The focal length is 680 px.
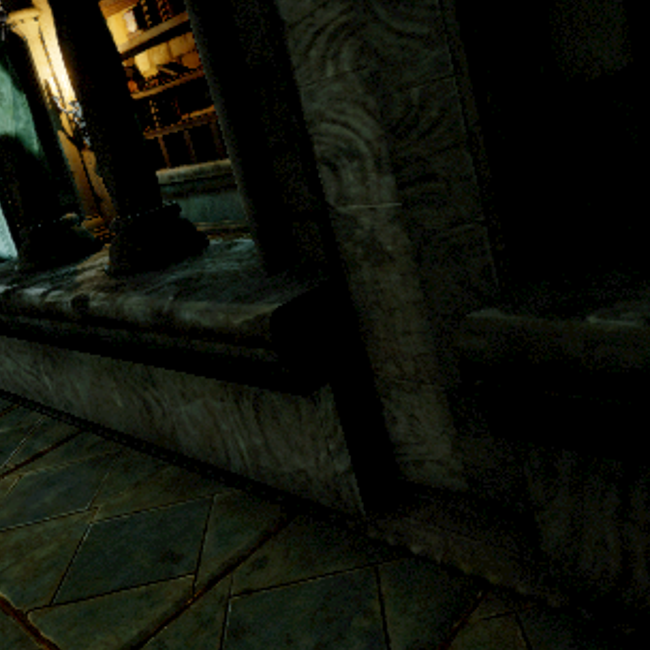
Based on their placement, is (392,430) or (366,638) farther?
(392,430)

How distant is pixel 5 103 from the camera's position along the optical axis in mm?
3235

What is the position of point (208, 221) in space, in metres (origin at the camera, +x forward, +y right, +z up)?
(8.30, -1.43, 1.30)

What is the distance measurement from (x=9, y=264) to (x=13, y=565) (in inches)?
81.9

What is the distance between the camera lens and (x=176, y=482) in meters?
2.71

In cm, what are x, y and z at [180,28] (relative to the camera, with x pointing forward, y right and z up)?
(743, -165, 338)

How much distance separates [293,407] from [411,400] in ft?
1.28

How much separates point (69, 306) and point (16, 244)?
1.98m

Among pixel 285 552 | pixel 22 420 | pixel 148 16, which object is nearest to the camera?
pixel 285 552

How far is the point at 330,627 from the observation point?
1844 millimetres

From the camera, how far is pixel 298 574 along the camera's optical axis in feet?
6.77

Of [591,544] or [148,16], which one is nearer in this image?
[591,544]

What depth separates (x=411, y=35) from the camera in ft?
4.62

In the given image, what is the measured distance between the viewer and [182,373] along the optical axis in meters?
2.51

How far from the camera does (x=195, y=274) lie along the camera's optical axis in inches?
94.8

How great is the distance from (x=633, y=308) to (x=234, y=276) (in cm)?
133

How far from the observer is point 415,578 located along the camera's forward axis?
1.92 m

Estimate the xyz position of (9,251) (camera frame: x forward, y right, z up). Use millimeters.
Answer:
(4213, -1954, 473)

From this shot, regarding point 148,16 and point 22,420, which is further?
point 148,16

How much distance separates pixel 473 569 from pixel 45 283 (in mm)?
2183

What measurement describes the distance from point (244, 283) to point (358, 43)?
85 cm

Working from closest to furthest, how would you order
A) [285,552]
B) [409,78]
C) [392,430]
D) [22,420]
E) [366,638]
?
[409,78] < [366,638] < [392,430] < [285,552] < [22,420]

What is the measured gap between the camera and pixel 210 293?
2092mm
